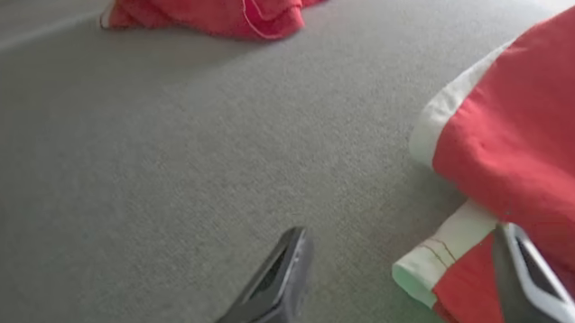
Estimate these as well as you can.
> Camera-to-point at (36, 132) range? Answer in millimetres. Leave out the unit.
288
> Is the point at (565, 28) at less than 500 millimeters from the camera? (yes/no)
Yes
> Give the 3D distance separating the point at (404, 154) and the point at (67, 247). Answer in millimetres. Leave out the unit.
154
> Judging by depth only, is the point at (520, 76) nearer to the viewer than the point at (501, 16)? (yes/no)
Yes
